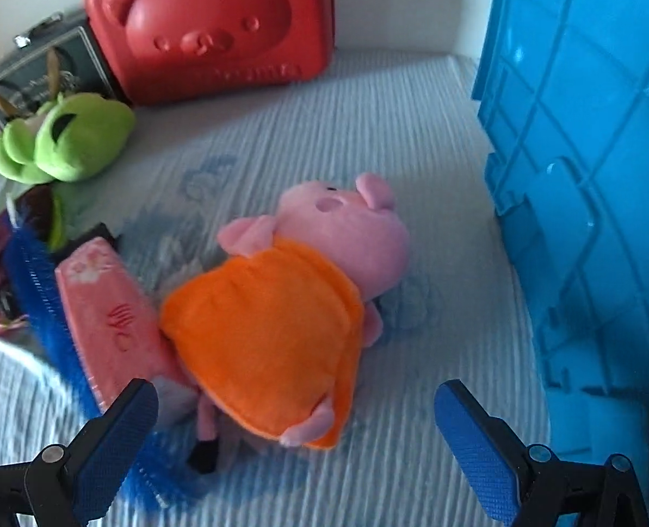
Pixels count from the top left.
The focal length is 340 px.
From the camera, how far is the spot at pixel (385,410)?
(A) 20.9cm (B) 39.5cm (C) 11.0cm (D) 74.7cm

A

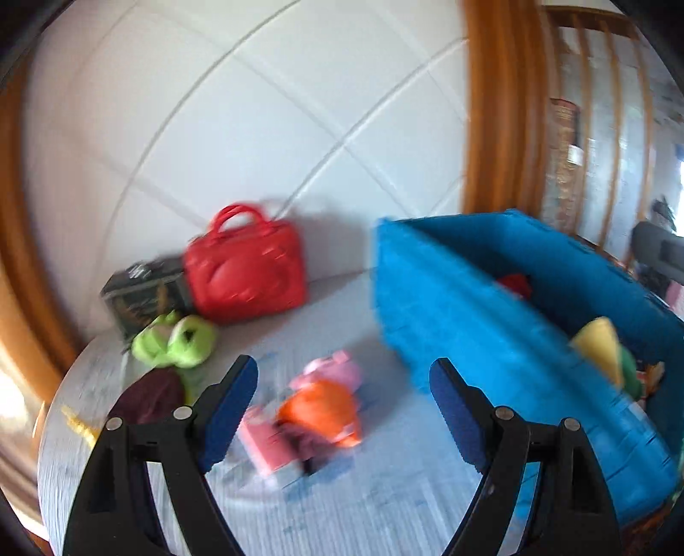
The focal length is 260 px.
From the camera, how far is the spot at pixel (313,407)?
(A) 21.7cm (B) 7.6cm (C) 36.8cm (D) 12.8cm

C

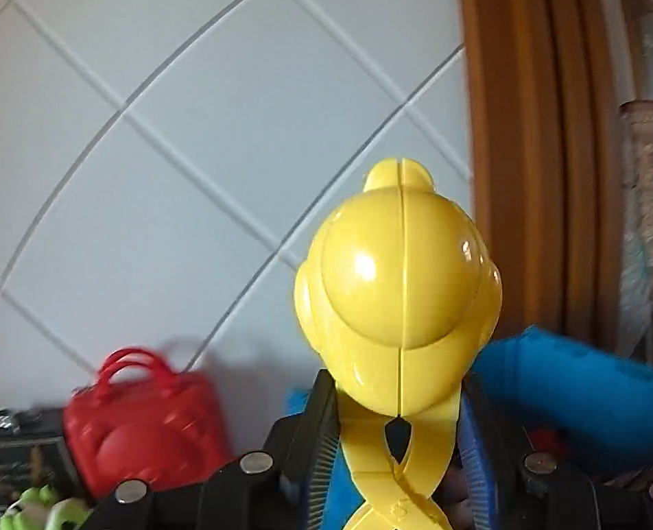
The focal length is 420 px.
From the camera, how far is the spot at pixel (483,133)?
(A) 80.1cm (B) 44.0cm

A

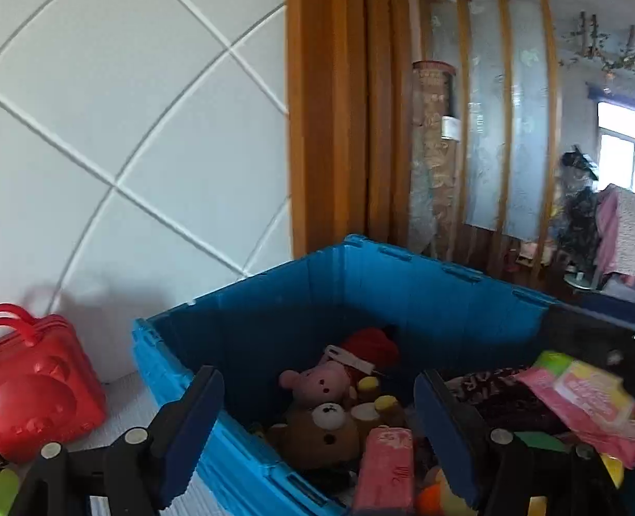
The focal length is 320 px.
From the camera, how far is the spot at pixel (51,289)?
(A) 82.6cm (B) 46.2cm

B

